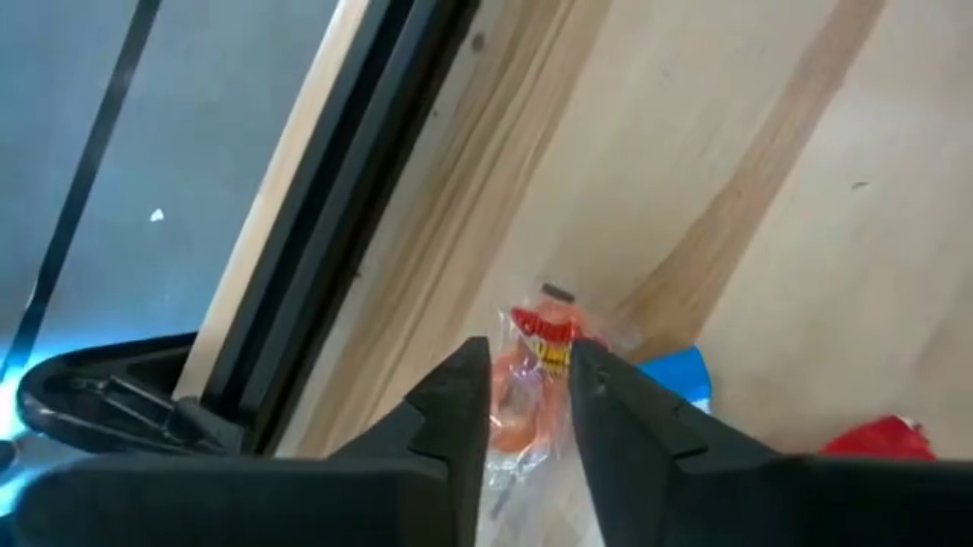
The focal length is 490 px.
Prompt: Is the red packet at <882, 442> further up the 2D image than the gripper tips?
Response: No

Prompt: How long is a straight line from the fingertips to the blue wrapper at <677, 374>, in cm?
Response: ~3.9 cm

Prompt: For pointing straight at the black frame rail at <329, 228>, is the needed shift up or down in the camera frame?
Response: Up

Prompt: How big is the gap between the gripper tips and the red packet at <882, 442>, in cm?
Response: ~8.3 cm

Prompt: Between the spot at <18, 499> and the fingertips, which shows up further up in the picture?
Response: The fingertips

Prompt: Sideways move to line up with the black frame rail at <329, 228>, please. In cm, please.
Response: 5.5 cm left

